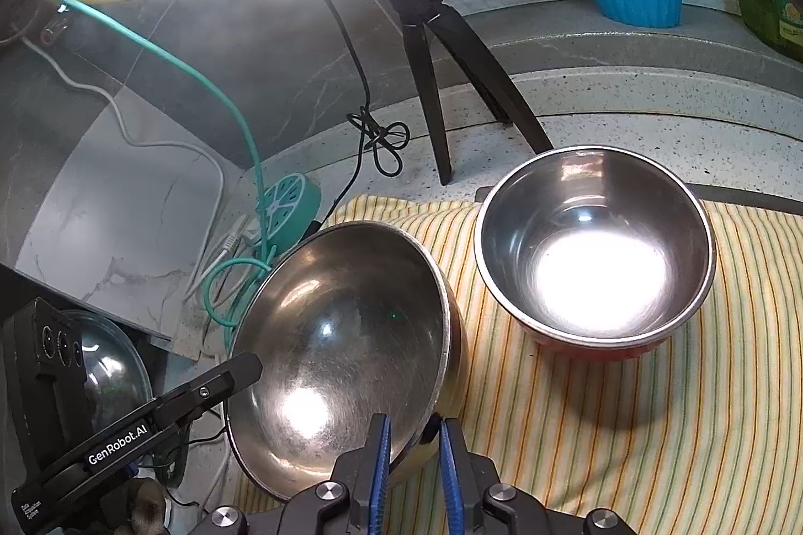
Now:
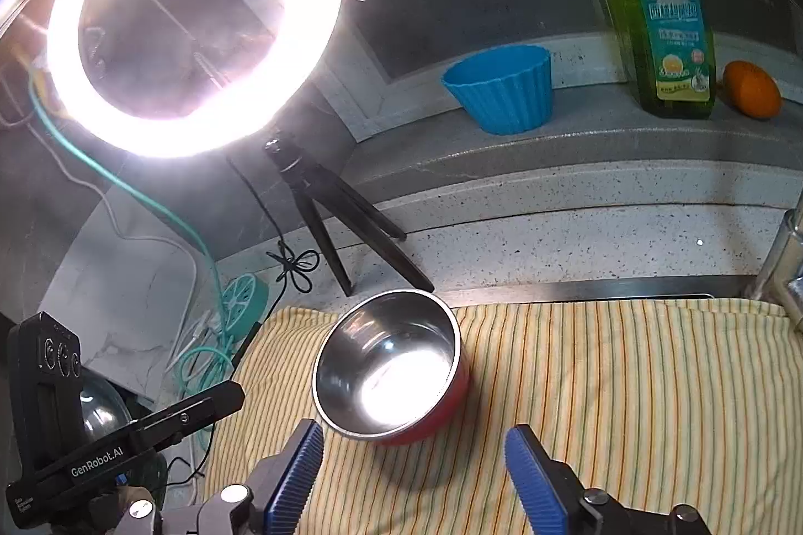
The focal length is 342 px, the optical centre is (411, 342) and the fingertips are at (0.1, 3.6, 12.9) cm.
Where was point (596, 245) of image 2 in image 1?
[734, 157]
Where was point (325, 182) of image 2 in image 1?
[455, 19]
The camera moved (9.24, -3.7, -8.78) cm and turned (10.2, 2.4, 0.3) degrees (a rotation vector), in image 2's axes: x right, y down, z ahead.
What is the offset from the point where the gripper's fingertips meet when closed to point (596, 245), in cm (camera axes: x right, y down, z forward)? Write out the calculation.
In image 1: (734, 157)
Lens distortion: too large to triangulate
Depth ≈ 27.7 cm
Right of the camera ≈ 17.4 cm
Down from the camera ≈ -9.1 cm
From the fingertips = (right, down, depth) - fingertips = (17.4, -9.1, 27.7) - (0.1, 3.6, 12.9) = (17.3, -12.7, 14.8) cm
Between the fingers? no
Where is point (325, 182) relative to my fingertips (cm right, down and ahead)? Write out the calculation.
In image 1: (455, 19)
Lens distortion: too large to triangulate
Depth ≈ 25.9 cm
Right of the camera ≈ -7.3 cm
Down from the camera ≈ -13.5 cm
From the fingertips = (right, down, depth) - fingertips = (-7.3, -13.5, 25.9) - (0.1, 3.6, 12.9) = (-7.4, -17.1, 13.0) cm
Between the fingers? no
